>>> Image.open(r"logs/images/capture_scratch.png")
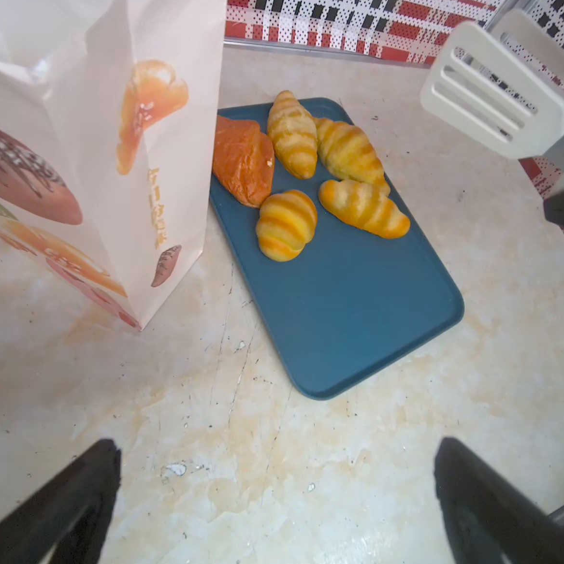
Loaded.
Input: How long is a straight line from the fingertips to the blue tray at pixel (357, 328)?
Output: The blue tray at pixel (357, 328) sits 0.307 m from the gripper's fingertips.
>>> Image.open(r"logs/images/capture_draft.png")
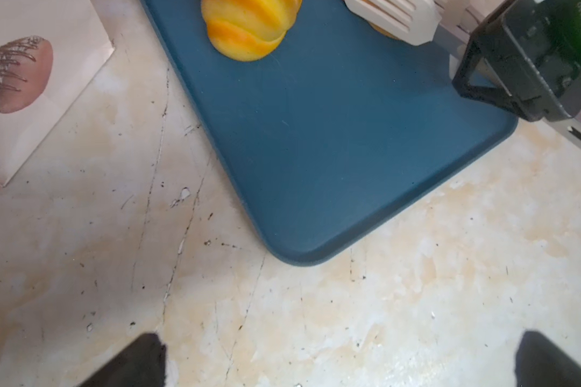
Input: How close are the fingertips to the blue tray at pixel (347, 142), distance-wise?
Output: The gap from the gripper tips to the blue tray at pixel (347, 142) is around 0.206 m.
